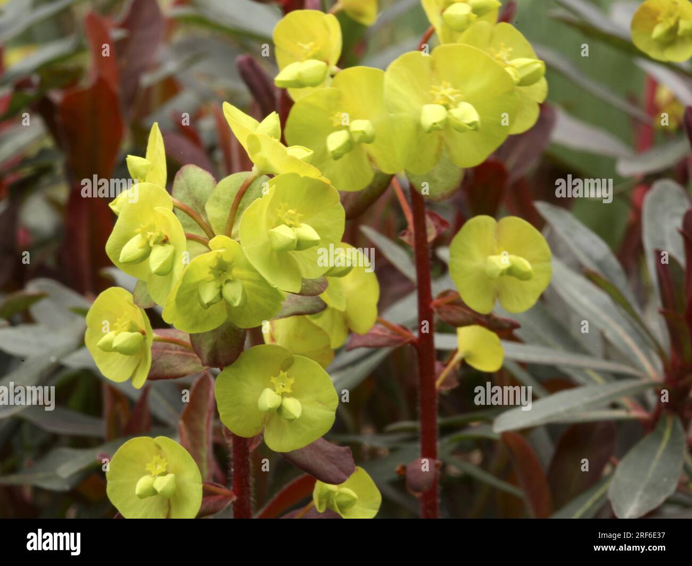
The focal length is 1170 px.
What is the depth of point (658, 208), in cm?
31.1
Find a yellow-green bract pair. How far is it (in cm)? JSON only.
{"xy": [154, 480], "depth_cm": 19.9}
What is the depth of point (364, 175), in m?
0.216
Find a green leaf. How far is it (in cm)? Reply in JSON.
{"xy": [569, 404], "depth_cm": 26.7}
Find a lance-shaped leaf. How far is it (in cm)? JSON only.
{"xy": [648, 471], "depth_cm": 26.2}
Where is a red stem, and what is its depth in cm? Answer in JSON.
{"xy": [425, 355], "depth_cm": 23.2}
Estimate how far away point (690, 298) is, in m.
0.271
